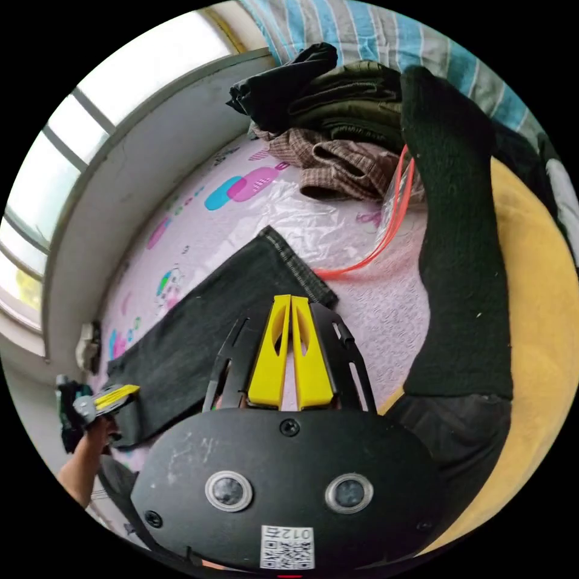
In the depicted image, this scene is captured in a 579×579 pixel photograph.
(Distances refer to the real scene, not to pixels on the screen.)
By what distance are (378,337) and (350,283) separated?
0.091 m

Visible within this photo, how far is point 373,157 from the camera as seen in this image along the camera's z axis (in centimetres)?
21.5

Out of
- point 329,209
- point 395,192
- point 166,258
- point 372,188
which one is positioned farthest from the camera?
point 166,258

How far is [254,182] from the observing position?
472mm

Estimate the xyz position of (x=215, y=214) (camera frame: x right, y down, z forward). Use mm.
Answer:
(-228, -234, 475)

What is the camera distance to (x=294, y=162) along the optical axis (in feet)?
1.315

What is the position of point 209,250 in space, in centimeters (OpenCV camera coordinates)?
(-20.7, -10.2, 41.1)

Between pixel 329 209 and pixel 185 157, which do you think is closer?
pixel 329 209

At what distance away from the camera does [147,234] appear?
711 mm

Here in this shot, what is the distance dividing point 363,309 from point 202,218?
54.4 centimetres

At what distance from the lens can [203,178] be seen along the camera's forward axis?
0.681 m

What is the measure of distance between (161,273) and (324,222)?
53.2 centimetres

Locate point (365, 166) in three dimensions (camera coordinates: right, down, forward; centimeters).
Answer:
(12.0, -19.7, 21.6)

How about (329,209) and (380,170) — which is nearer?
(380,170)

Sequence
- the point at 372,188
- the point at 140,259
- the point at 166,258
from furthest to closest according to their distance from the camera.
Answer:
1. the point at 140,259
2. the point at 166,258
3. the point at 372,188

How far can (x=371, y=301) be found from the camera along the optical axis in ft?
0.769

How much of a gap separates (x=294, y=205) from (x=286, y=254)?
0.149m

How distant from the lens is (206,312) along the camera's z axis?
0.319m

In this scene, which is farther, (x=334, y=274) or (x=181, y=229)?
(x=181, y=229)

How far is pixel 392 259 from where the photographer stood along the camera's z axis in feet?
0.801

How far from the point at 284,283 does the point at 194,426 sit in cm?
24.2

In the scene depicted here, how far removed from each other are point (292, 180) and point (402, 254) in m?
0.333

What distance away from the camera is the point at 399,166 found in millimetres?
187
